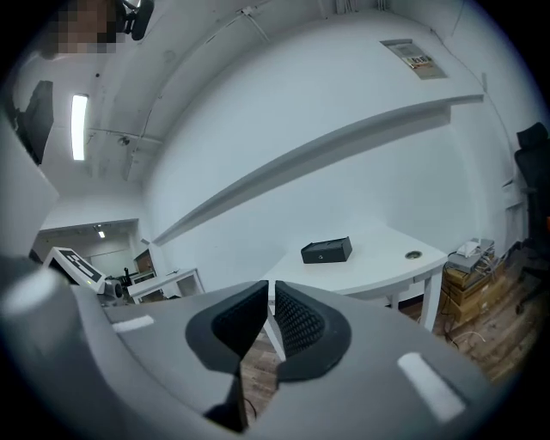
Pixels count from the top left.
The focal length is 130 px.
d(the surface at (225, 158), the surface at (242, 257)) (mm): 1050
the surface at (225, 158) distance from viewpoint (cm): 116.0
